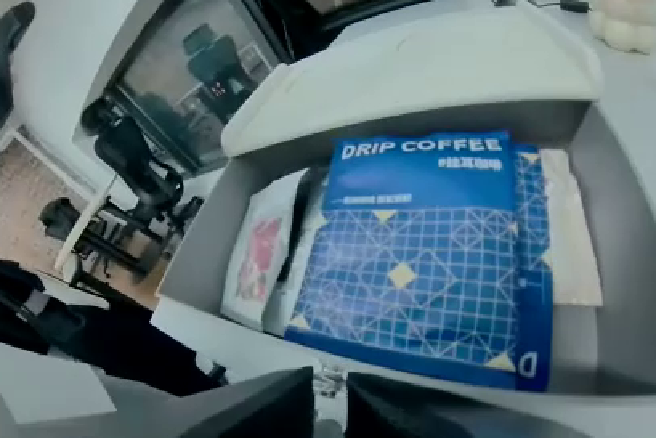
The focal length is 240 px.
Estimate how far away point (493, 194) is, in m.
0.096
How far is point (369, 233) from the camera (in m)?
0.116
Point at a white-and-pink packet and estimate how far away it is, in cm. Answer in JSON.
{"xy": [262, 263], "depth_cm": 15.5}
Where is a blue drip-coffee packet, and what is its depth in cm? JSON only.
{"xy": [425, 254], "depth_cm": 10.1}
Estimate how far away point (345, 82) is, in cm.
15.1
